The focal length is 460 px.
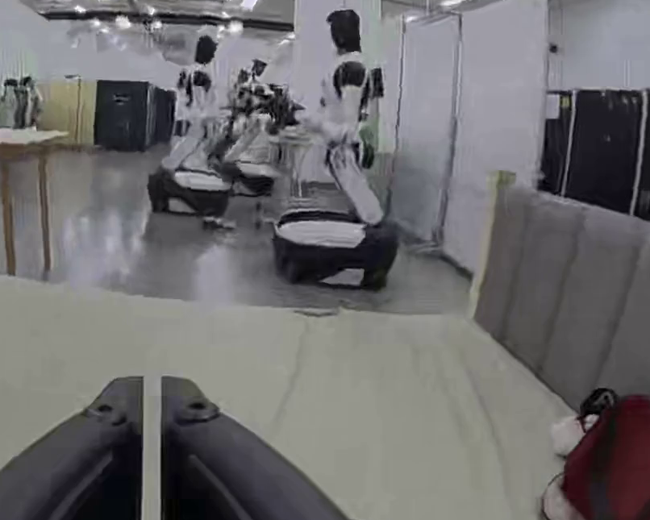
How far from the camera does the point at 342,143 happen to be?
2.47 meters

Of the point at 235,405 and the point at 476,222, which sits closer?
the point at 235,405

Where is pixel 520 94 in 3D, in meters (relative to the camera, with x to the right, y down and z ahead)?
(1.221, -0.891, 2.530)

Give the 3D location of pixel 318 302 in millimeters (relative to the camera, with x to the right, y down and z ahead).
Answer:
(-26, 218, 2382)

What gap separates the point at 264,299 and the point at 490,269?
4.542 ft

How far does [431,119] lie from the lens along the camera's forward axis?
3618 millimetres

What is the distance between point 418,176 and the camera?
3831 mm

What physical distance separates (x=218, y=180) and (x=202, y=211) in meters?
0.32

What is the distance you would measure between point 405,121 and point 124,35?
588.6cm

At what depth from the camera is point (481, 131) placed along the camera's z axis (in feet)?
9.69

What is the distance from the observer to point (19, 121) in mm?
5290

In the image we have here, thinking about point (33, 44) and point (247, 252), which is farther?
point (33, 44)

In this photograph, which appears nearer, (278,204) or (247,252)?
(247,252)

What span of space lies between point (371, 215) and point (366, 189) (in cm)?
15.5

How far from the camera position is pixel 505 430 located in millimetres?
732

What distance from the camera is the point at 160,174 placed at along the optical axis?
11.839ft

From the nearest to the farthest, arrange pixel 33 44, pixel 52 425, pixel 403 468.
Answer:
1. pixel 52 425
2. pixel 403 468
3. pixel 33 44

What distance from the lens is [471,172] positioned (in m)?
3.10

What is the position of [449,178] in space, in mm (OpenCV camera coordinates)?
(947, -562, 3375)

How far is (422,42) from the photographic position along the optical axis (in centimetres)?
364.0

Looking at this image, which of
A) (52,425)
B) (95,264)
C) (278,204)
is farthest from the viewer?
(278,204)

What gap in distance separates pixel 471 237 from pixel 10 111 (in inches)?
238.03

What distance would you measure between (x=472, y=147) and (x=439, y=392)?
257.8 cm
